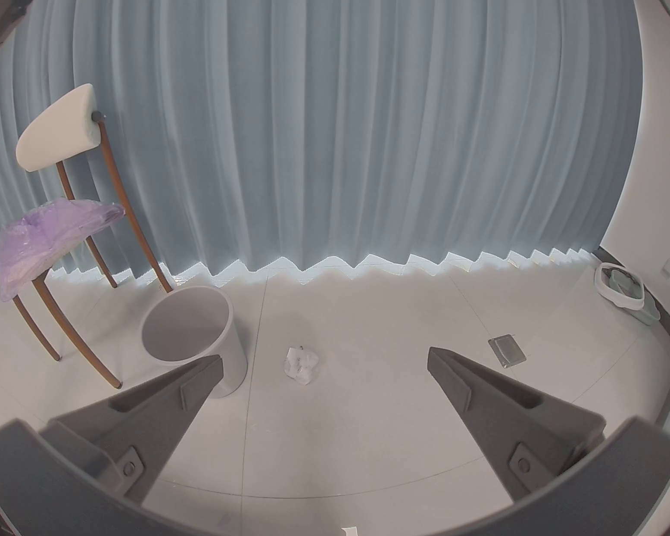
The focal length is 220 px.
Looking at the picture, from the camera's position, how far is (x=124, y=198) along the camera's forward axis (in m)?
0.499

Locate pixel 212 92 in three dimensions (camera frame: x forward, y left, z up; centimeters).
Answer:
(49.6, 36.9, 51.9)

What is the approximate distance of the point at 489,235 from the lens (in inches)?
34.23

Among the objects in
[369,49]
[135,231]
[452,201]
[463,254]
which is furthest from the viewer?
[463,254]

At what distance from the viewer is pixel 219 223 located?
2.487 ft

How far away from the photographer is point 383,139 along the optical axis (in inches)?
25.05

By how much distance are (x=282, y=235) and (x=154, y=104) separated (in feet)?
2.169

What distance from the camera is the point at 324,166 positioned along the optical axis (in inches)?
27.05

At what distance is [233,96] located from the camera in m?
0.474

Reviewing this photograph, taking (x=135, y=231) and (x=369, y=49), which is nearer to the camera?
(x=369, y=49)

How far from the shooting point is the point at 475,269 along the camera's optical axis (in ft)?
3.009

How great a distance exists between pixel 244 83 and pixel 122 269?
0.960 metres

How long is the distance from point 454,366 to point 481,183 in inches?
34.93

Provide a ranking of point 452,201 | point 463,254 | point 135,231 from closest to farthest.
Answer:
point 135,231, point 452,201, point 463,254

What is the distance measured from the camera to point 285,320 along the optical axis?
0.725m

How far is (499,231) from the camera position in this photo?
2.801 feet

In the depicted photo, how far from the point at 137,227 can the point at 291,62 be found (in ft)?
2.260

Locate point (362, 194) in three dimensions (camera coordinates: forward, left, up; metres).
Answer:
(0.709, -0.092, 0.241)

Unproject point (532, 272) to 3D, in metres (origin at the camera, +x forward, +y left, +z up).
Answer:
(0.882, -0.968, -0.039)

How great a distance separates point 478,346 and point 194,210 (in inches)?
40.13

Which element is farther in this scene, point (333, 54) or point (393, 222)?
point (393, 222)

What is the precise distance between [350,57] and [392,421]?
3.233 feet

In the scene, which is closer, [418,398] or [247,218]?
[418,398]
